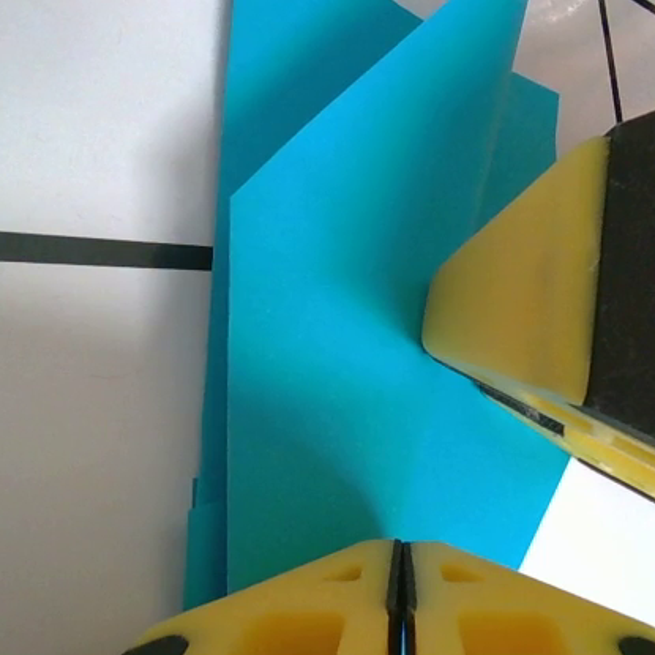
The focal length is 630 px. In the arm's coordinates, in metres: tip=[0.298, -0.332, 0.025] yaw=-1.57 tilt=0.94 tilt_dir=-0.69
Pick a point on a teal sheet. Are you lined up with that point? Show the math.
Teal sheet: at (382, 131)
Where the gripper would land if it went straight down: (338, 557)
Gap right in the image ≈ -0.002 m
Gap up in the image ≈ 0.074 m
Image right, in the arm's axes = (cos(yaw), sin(yaw)) = (cos(-1.57), sin(-1.57)) = (0.001, -1.000)
Image up, in the arm's axes = (-sin(yaw), cos(yaw)) = (1.000, 0.001)
Move = gap right · image right + gap up · image up = -0.002 · (0.001, -1.000) + 0.074 · (1.000, 0.001) = (0.074, 0.002) m
New position = tip + move = (0.298, -0.332) + (0.074, 0.002) = (0.372, -0.330) m
Distance to move = √(0.074² + 0.002²) = 0.074 m
Lined up (within 0.02 m)? 0.074 ≥ 0.02, so no
